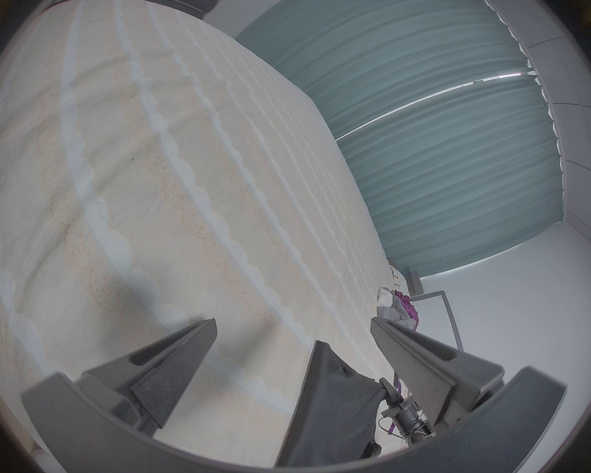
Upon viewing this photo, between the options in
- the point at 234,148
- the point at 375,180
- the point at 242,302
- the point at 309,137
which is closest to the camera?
the point at 242,302

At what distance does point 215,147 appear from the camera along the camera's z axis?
0.16 m

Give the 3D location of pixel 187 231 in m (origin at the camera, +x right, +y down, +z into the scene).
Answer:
(-0.081, -0.004, 0.114)

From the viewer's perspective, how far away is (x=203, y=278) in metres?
0.11

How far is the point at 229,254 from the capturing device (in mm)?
140

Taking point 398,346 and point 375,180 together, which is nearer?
point 398,346

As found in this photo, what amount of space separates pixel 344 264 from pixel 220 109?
0.36 meters

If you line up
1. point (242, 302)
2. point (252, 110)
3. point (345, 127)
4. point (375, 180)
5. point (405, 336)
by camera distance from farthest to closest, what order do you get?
point (375, 180)
point (345, 127)
point (252, 110)
point (242, 302)
point (405, 336)

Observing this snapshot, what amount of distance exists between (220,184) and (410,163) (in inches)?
63.21

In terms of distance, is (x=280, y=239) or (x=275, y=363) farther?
(x=280, y=239)

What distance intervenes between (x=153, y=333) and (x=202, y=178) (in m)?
0.13

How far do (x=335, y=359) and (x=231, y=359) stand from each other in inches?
5.88

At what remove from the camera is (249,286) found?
0.479ft

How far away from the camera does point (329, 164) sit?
59.7 cm

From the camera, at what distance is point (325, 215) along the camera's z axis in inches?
14.38

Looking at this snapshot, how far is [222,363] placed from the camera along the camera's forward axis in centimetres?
9.9

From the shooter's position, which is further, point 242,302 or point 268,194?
point 268,194

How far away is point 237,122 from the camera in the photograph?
0.674ft

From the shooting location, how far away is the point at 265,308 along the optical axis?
152mm

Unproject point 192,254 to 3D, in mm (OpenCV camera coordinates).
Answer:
(-75, 13, 112)

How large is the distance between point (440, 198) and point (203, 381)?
6.029ft

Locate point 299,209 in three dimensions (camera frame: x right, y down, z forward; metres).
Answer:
(0.006, -0.044, 0.272)

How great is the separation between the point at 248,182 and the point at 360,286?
15.08 inches
